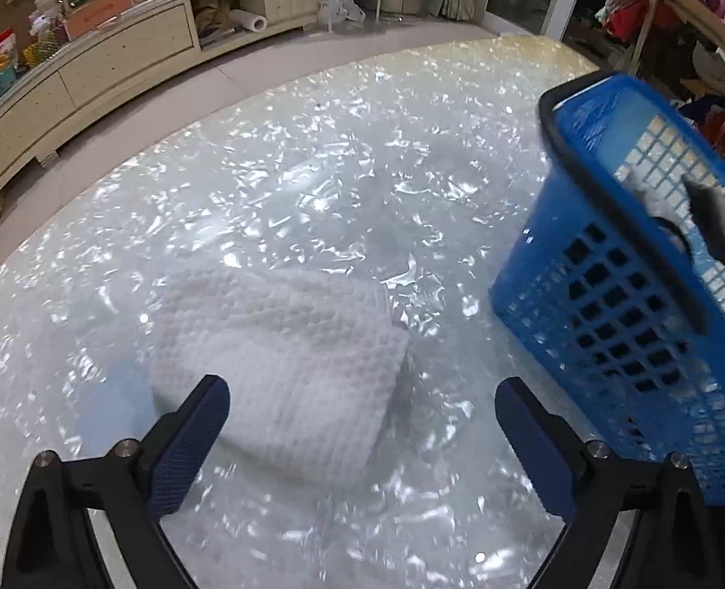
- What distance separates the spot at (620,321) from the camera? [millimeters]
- 104 millimeters from the camera.
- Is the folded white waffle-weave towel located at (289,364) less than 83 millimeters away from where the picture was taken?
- No
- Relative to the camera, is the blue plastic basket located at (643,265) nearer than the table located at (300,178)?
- Yes
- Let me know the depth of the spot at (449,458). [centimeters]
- Roughly 16.3 centimeters from the viewpoint.
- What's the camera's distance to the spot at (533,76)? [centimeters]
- About 35.3 centimeters.
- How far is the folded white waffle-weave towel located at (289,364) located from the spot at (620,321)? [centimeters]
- Looks like 14.3 centimeters.
